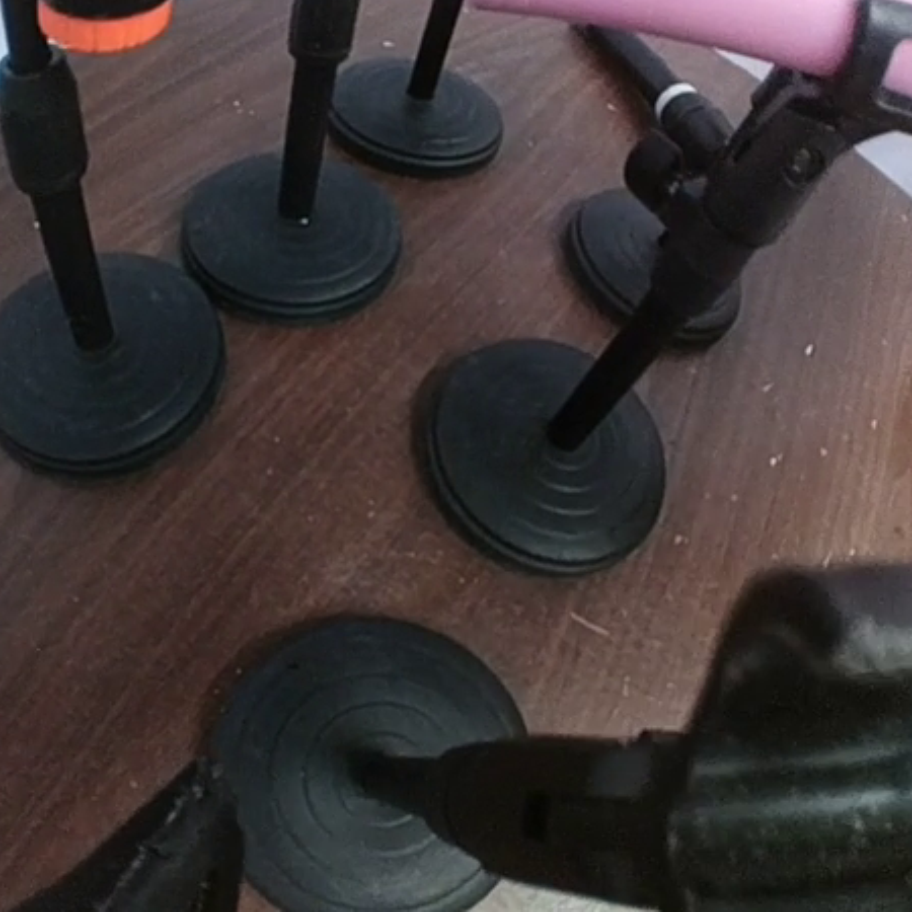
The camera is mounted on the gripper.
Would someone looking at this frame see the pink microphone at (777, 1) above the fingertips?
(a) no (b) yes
(b) yes
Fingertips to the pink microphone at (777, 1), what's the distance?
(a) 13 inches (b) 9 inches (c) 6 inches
(c) 6 inches
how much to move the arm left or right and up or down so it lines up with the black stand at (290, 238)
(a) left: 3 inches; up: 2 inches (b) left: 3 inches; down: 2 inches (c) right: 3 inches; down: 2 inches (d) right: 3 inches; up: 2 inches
(a) left: 3 inches; up: 2 inches
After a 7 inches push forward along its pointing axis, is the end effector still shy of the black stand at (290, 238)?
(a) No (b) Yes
(b) Yes
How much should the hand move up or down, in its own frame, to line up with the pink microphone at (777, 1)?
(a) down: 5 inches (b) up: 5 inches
(b) up: 5 inches
